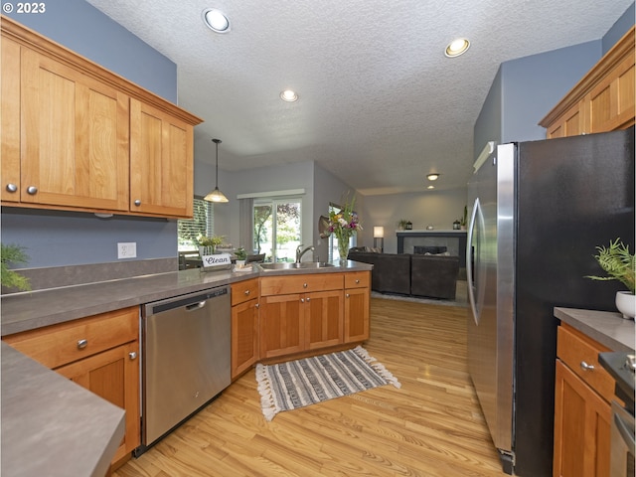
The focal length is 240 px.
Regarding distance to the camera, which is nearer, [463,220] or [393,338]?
[393,338]

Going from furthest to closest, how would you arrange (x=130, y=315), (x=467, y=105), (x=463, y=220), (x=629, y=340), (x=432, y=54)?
(x=463, y=220) > (x=467, y=105) > (x=432, y=54) > (x=130, y=315) > (x=629, y=340)

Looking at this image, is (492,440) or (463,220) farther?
(463,220)

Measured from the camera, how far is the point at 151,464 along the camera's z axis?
1316mm

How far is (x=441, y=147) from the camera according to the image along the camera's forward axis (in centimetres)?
416

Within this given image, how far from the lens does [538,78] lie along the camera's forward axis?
205cm

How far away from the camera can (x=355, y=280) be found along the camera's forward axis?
260cm

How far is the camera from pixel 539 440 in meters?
1.25

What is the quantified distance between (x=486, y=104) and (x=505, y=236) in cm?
212

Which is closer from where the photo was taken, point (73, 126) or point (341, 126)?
point (73, 126)

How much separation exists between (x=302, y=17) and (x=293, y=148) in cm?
260

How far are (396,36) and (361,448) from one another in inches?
111

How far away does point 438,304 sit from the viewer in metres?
4.37

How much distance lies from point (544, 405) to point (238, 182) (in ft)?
18.8

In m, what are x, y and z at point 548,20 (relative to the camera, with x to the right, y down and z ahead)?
(1.62, -1.53, 1.70)

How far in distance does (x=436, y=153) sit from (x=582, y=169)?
11.8ft

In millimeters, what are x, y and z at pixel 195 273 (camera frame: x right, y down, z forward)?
(-1055, 303, 2082)

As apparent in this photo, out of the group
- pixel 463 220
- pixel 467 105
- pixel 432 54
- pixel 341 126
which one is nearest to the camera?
pixel 432 54

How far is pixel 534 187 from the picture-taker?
1.26 m

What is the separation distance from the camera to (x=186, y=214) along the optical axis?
198cm

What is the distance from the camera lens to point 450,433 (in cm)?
154

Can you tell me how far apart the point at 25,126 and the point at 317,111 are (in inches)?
101

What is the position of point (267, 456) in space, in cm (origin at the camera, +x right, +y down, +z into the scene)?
(-28, 124, 137)
